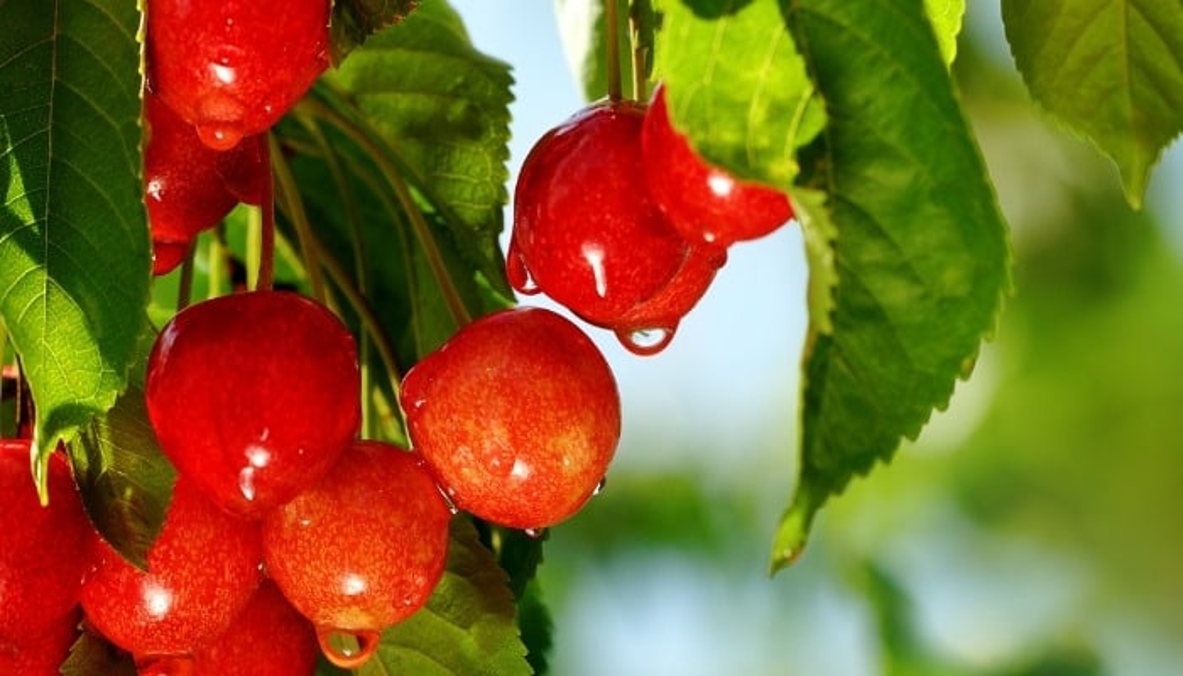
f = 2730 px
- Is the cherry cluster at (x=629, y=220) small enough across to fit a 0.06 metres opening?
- yep
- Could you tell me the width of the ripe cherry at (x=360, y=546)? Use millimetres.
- 22 millimetres
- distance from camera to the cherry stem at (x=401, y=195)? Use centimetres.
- 33.0 centimetres
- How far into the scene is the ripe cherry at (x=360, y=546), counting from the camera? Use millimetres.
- 282 millimetres
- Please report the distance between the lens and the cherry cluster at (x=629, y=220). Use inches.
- 10.6 inches
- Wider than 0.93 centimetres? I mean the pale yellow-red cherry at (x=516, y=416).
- yep
